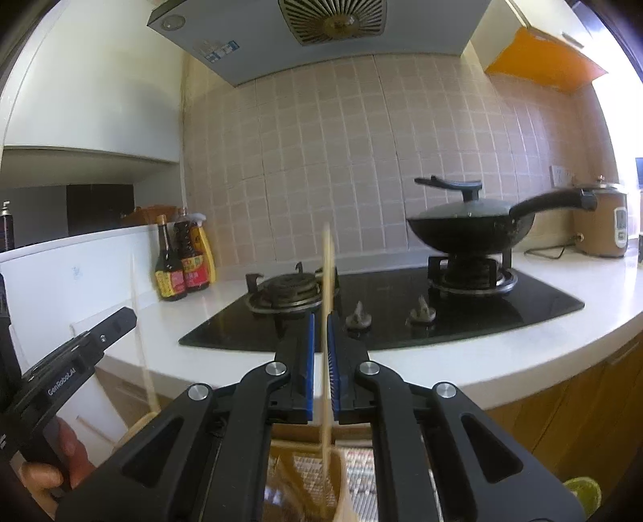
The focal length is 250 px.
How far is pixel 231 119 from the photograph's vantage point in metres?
0.787

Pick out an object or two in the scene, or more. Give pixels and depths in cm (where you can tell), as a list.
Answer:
- rice cooker (603, 225)
- lidded black wok (466, 229): 37.5 cm
- blurred chopstick (139, 321)
- woven mat (362, 478)

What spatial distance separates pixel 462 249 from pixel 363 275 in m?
0.307

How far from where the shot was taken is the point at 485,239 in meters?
0.369

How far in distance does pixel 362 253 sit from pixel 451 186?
1.335 feet

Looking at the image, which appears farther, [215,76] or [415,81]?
[215,76]

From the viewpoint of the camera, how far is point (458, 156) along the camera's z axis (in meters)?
0.677

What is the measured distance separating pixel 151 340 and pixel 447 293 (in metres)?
0.597

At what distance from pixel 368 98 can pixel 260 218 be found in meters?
0.565

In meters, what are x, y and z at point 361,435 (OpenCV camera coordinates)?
(0.051, 0.221, 0.254)

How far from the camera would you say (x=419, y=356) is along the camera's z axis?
27.2cm

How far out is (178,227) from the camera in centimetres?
73.7

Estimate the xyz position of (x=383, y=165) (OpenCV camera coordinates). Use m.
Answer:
(0.199, -0.307, 0.734)

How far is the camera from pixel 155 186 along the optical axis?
2.856ft

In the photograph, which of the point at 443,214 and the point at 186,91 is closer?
the point at 443,214

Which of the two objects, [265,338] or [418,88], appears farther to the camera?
[418,88]

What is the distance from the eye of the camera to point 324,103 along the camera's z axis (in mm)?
722

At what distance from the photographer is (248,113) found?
2.533 feet
